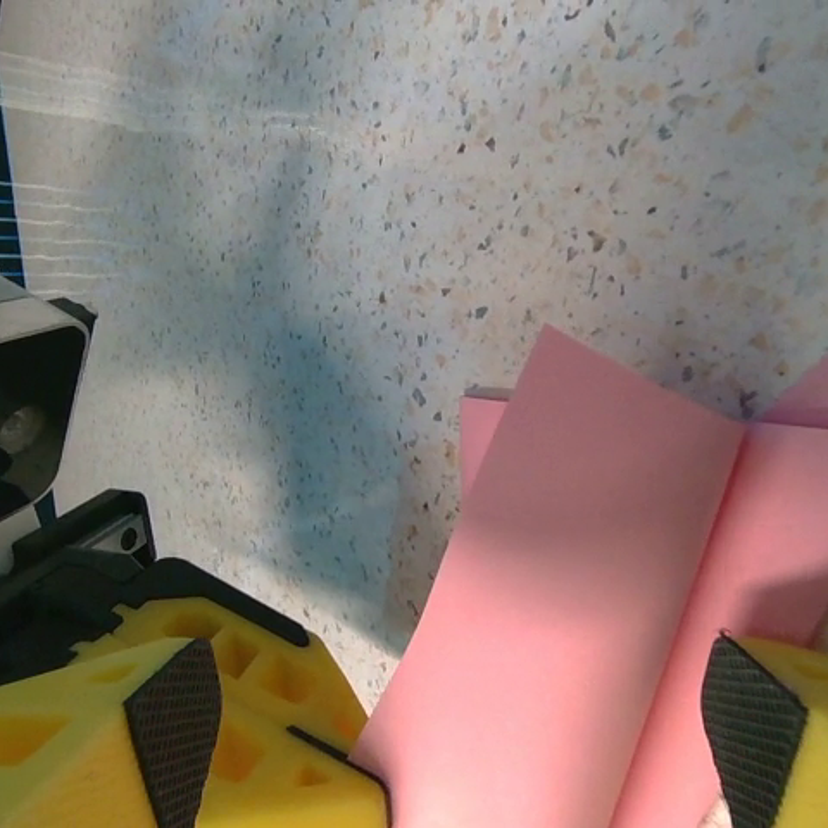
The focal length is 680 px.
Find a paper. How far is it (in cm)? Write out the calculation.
Location: (508, 720)
Opposite edges: (442, 564), (663, 662)
Span in the image = sqrt((663 - 442)^2 + (662 - 564)^2) = 242 px
True span: about 3.6 cm
Depth = focal length * true span / span in the image = 680 * 3.6 / 242 = 10.1 cm
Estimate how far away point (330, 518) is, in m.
0.194
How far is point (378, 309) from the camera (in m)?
0.162
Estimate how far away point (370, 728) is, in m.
0.121
